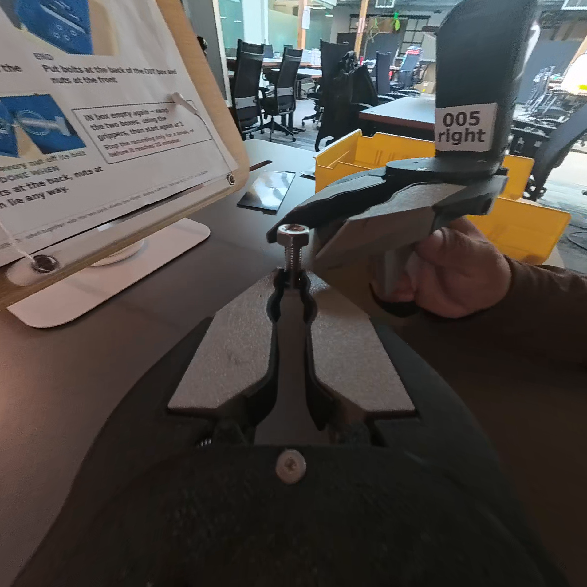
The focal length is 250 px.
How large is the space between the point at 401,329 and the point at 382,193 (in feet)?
0.498

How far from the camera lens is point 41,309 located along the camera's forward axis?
0.801 ft

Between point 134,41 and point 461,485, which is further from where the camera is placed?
point 134,41

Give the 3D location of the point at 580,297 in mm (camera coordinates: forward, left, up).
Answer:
(211, -245, -3)

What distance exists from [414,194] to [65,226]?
0.766ft

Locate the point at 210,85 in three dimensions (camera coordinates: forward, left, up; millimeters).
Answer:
(292, 97, 246)

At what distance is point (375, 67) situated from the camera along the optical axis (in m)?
2.510

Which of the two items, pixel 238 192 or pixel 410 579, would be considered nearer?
pixel 410 579

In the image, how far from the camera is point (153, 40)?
241 mm

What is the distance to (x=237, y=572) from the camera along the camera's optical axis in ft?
0.125

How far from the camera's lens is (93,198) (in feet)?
0.631

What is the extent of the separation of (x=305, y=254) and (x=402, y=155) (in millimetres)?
285

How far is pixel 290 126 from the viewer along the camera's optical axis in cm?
401.2

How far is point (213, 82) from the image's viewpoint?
29.6 cm

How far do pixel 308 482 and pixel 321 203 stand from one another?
5.48 inches

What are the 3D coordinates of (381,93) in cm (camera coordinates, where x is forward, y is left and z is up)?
(266.4, -95.8, 216.0)

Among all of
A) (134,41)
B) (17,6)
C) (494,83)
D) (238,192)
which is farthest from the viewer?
(238,192)

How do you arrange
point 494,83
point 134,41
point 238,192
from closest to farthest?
point 494,83 → point 134,41 → point 238,192

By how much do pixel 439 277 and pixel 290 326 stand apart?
139 millimetres

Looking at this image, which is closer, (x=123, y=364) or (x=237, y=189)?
(x=123, y=364)

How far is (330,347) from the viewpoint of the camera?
0.271 feet

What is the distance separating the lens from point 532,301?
0.712ft

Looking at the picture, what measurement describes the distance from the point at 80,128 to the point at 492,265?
0.335 meters
